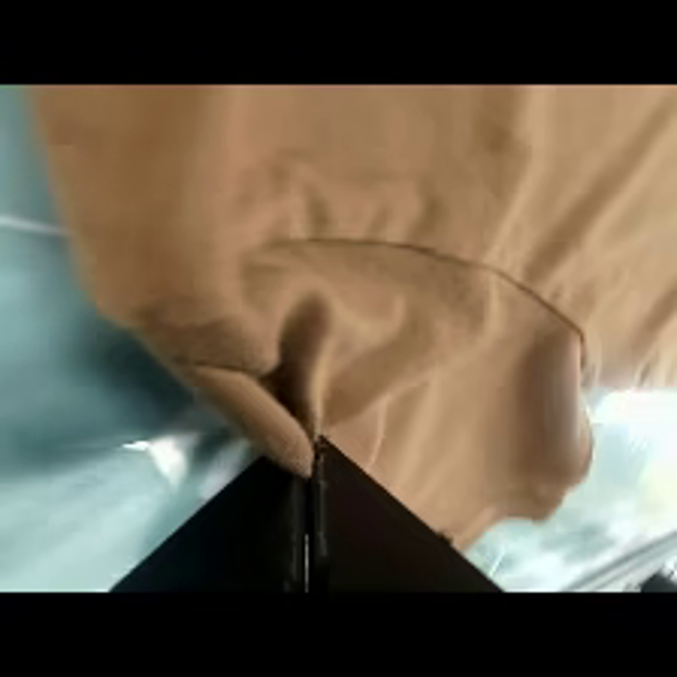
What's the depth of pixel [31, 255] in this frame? It's about 11.9 centimeters away.
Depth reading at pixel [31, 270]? Around 12.1 centimeters.
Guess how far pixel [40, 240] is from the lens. It's 11.9 centimeters away.
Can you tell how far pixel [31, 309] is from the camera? I'd say 12.4 centimeters.
